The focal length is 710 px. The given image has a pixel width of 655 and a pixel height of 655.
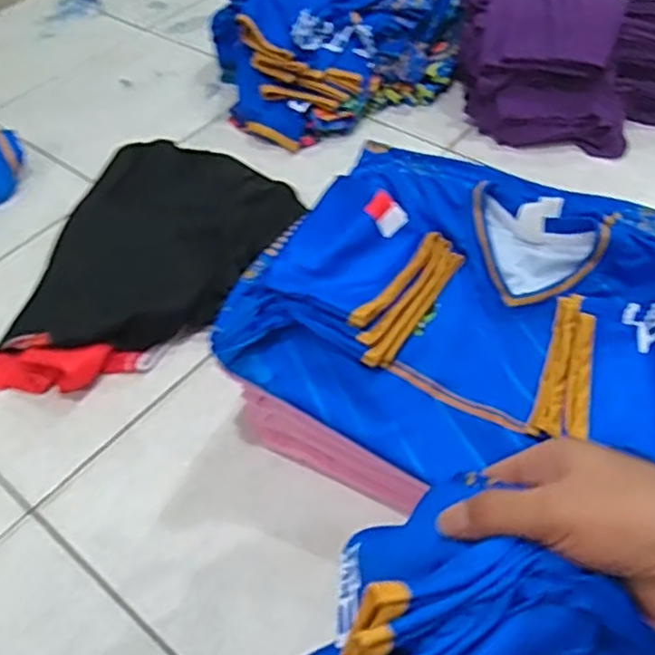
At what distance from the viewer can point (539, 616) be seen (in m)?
0.33

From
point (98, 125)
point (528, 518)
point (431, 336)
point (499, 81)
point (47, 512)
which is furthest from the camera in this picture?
point (98, 125)

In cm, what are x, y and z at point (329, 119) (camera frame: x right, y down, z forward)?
(0.3, -36.1, 120.9)

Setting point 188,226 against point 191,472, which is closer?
point 191,472

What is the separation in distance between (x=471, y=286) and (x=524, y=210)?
11.1 centimetres

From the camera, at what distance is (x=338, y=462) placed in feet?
2.56

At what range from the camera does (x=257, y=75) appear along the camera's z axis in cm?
124.4

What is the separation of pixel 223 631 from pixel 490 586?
0.46 metres

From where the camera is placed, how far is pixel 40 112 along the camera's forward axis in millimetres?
1356

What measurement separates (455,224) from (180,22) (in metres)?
1.19

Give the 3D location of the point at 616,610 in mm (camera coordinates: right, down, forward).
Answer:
(138, 134, 334)

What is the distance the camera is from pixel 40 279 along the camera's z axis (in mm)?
1036

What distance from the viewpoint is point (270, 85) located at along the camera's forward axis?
121.8cm

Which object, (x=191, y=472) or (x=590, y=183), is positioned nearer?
(x=191, y=472)

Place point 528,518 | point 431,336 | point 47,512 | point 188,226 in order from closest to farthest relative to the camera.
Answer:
point 528,518 → point 431,336 → point 47,512 → point 188,226

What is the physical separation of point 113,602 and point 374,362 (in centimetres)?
35.5

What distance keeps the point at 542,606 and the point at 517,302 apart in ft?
1.43

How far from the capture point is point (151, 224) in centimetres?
105.3

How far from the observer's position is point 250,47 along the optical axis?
4.105ft

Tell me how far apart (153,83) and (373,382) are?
103.2 centimetres

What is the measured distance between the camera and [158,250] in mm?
1021

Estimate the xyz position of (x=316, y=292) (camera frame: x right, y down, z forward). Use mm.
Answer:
(-11, -36, 710)

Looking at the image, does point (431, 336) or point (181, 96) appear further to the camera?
point (181, 96)
